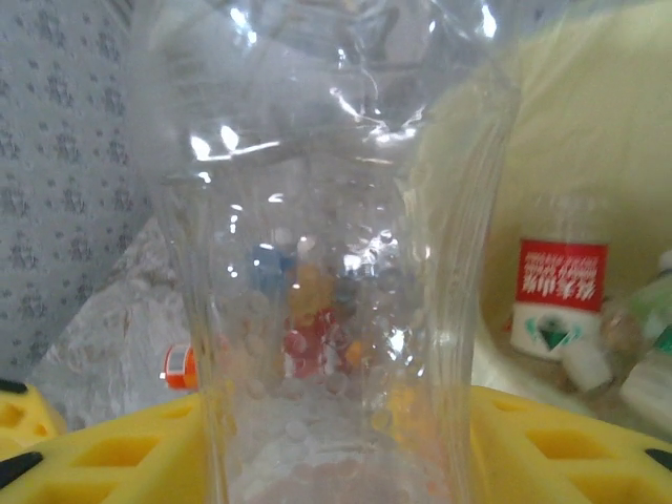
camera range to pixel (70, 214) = 0.687 metres.
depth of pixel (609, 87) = 0.271 metres.
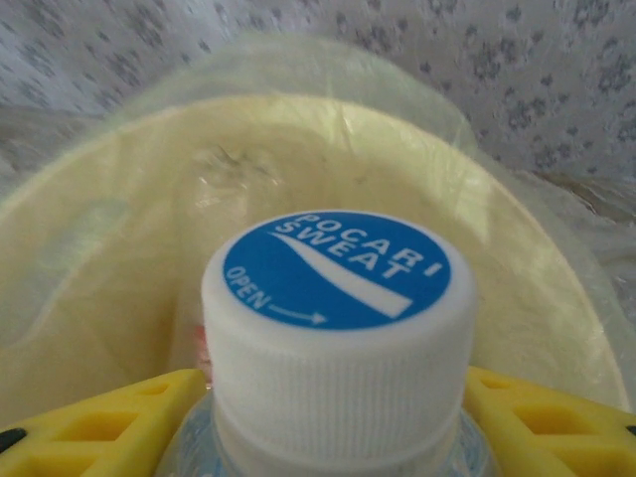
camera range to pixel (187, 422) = 0.072 metres.
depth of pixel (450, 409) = 0.061 metres.
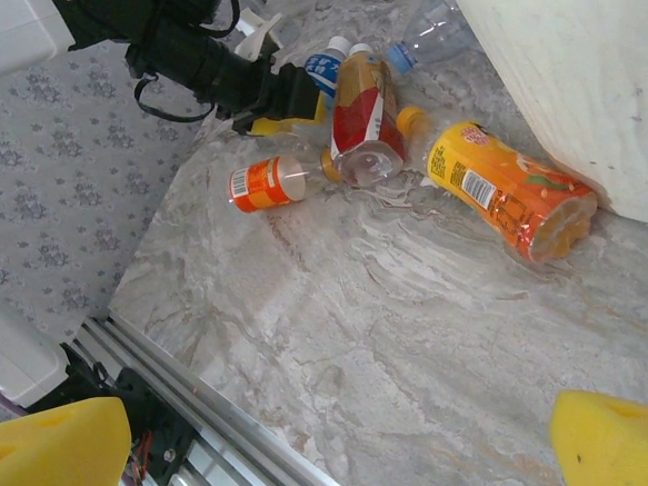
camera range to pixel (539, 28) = 0.193 metres.
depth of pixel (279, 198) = 0.522 metres.
